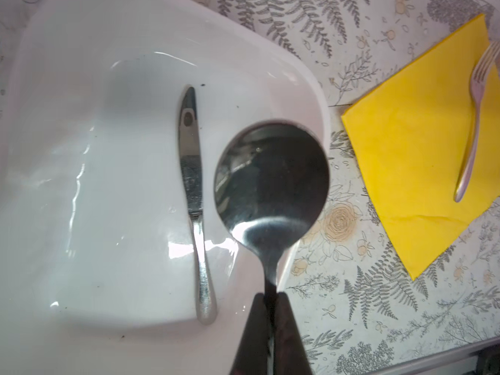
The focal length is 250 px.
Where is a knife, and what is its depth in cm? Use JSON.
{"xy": [189, 140], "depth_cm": 19.6}
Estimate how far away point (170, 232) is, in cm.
20.3
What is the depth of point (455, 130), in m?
0.28
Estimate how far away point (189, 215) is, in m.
0.20
